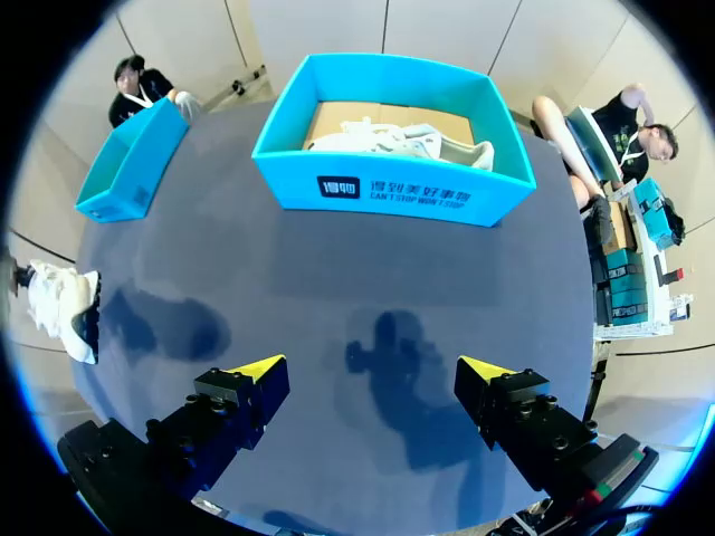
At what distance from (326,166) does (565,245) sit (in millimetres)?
501

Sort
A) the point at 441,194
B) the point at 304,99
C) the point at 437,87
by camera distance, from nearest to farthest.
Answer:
the point at 441,194 → the point at 304,99 → the point at 437,87

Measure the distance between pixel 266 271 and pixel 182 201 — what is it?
29.0cm

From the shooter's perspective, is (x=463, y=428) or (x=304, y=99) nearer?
(x=463, y=428)

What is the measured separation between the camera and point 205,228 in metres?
0.357

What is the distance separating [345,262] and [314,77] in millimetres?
404

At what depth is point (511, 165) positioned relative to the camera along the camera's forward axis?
295 mm

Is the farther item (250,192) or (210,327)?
(250,192)

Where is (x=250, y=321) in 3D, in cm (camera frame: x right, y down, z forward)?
(-19.1, 7.3, 32.8)

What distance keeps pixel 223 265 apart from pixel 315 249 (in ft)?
0.549

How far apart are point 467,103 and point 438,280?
0.413 metres

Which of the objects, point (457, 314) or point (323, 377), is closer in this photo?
point (323, 377)

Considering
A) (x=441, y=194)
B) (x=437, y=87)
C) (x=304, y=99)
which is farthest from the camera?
(x=437, y=87)

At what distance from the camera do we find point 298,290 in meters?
0.343

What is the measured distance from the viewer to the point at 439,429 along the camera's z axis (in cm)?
30.4

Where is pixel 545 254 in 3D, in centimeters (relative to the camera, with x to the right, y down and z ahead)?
(34.6, -4.1, 37.8)

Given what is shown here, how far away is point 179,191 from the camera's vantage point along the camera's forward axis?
0.374 m

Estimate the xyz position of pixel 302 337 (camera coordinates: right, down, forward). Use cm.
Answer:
(-10.4, 9.3, 32.8)

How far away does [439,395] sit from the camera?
317 mm

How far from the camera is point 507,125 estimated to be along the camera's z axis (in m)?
0.286

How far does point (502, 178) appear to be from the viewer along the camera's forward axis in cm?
24.7

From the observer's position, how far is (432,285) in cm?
35.4

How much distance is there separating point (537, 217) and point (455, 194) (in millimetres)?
252
